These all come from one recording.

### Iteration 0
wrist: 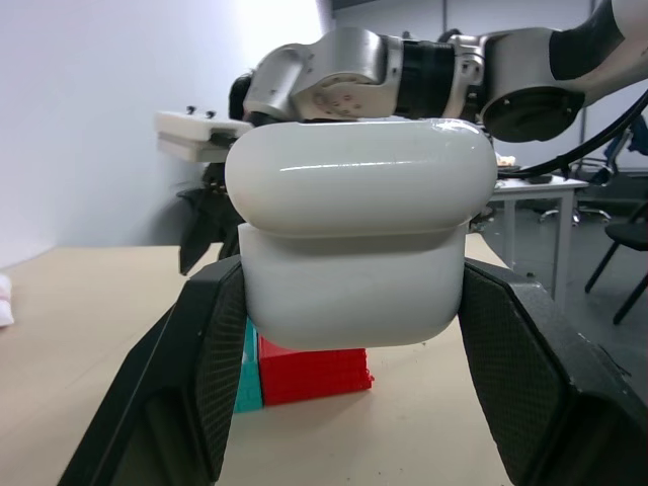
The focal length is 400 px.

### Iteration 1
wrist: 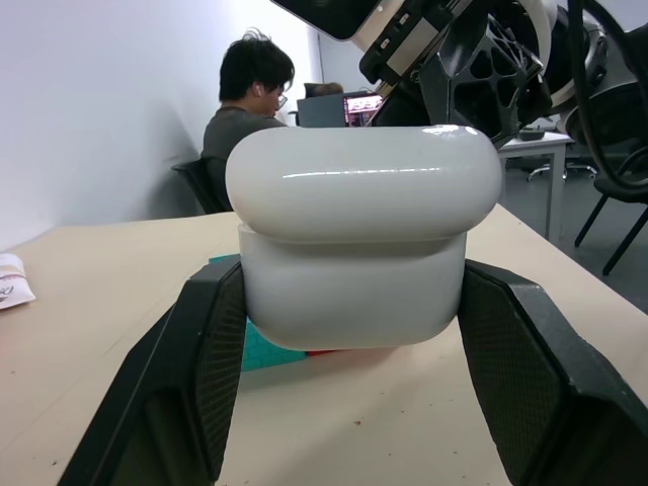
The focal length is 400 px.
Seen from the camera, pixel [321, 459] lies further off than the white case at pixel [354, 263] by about 5.5in.
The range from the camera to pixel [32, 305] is 19.1in.
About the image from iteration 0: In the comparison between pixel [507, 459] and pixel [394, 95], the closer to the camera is pixel [507, 459].
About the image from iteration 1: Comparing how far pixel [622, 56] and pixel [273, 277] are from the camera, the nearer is pixel [273, 277].
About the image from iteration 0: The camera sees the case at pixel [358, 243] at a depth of 3.3in.
